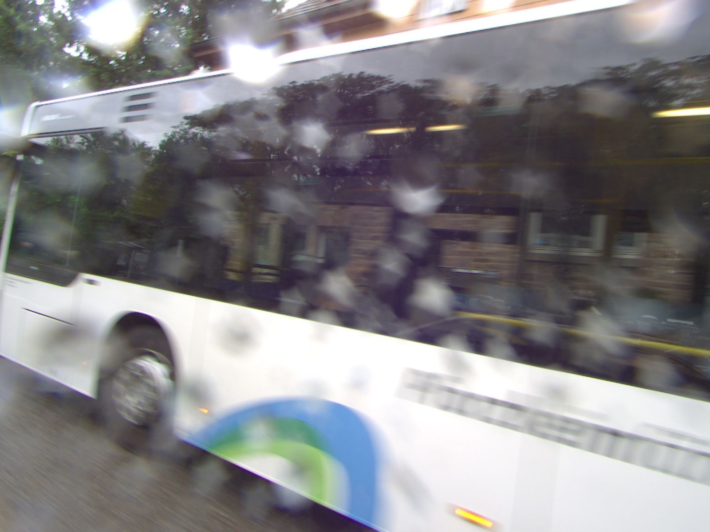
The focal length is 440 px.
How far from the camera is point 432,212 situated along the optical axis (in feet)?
6.97

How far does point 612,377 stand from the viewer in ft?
11.9

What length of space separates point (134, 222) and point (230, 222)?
1430 mm

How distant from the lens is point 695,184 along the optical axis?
3165 millimetres

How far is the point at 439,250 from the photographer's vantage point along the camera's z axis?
7.45 ft

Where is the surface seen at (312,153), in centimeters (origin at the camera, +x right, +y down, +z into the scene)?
(-46, -119, 487)

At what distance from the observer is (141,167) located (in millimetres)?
4000

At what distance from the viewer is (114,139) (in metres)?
3.75

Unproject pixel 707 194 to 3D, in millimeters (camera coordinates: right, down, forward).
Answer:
(2650, -516, 3142)

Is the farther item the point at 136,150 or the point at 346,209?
the point at 346,209

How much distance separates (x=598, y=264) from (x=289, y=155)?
3.83m

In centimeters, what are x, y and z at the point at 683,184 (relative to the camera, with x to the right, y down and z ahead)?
(250, -60, 319)

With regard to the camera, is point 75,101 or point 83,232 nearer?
point 83,232

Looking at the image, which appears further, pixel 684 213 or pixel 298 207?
pixel 298 207

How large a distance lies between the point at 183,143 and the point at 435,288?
2.84 meters

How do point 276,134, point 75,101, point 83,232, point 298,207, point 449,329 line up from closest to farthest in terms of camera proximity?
point 449,329
point 276,134
point 83,232
point 75,101
point 298,207

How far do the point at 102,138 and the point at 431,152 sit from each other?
2882 millimetres

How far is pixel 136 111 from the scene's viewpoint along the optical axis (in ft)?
12.2

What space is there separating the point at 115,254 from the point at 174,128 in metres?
1.16

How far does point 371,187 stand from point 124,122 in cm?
221

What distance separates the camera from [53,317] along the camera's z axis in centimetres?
394

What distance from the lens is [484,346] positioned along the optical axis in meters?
2.67

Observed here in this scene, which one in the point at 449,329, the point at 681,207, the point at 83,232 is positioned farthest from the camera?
the point at 83,232
